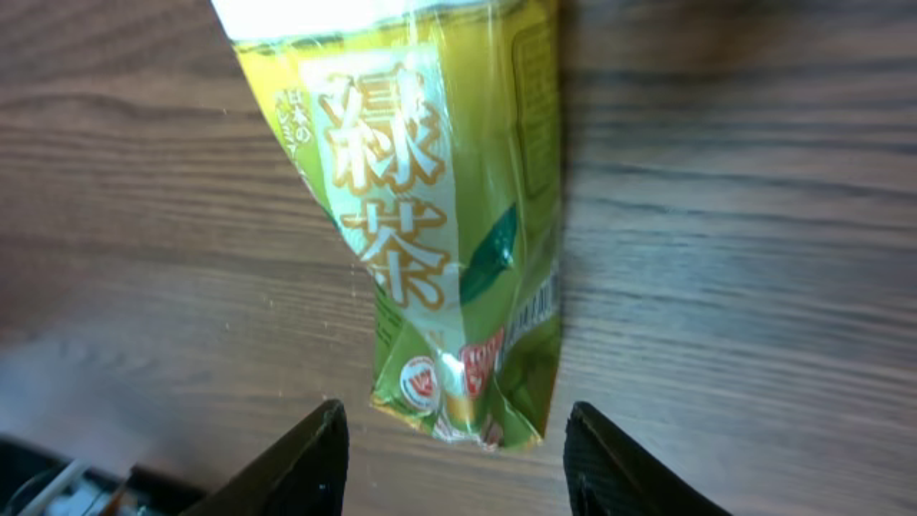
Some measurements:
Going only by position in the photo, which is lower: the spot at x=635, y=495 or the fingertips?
The spot at x=635, y=495
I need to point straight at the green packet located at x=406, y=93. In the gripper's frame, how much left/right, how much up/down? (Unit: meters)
0.007 m left and 0.064 m up
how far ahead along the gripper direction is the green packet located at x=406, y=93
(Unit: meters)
About 0.006 m
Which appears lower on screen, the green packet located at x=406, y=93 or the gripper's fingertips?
The gripper's fingertips
